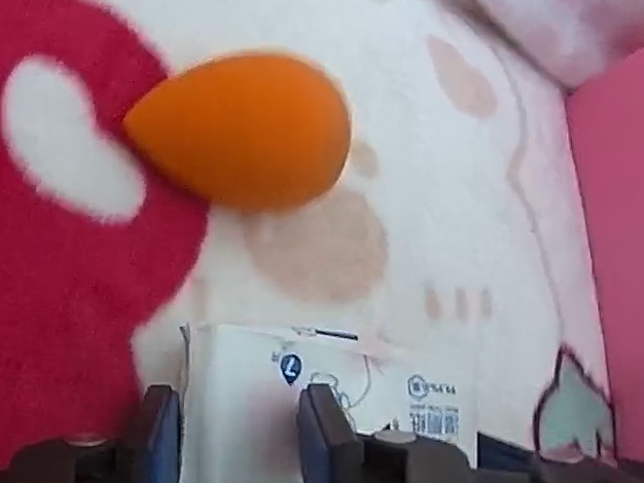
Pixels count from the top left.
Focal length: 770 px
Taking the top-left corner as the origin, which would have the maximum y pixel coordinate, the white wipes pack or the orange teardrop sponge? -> the white wipes pack
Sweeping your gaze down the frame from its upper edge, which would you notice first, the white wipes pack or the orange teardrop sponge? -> the orange teardrop sponge
